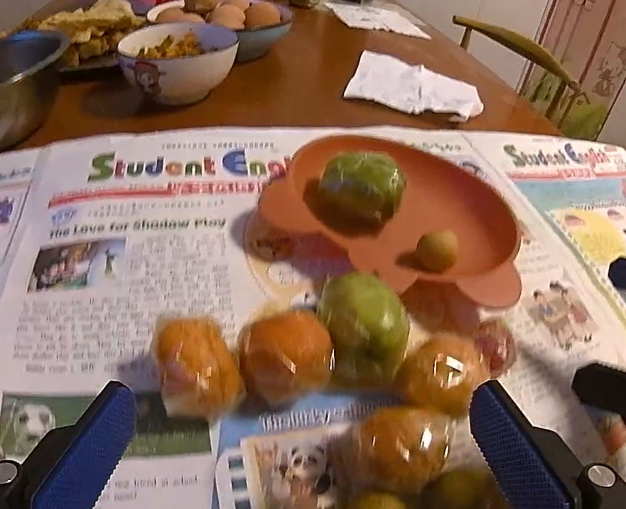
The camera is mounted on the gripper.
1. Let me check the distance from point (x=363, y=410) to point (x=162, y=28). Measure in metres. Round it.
approx. 0.40 m
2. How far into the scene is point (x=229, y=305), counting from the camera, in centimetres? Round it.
approx. 21 cm
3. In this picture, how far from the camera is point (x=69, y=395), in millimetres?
approx. 161 mm
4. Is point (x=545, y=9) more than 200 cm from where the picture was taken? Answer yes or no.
no
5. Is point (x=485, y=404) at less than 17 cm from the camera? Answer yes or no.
yes
